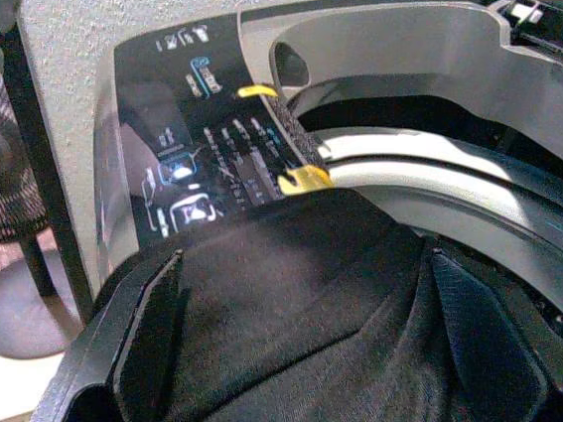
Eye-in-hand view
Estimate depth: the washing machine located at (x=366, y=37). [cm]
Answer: 37.2 cm.
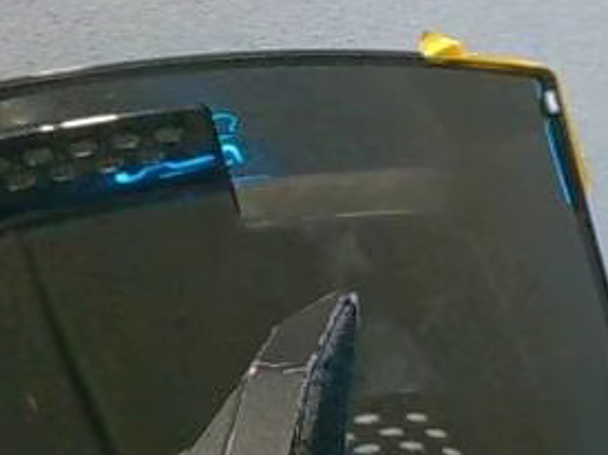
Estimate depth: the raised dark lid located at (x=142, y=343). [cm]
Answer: 32.9 cm.
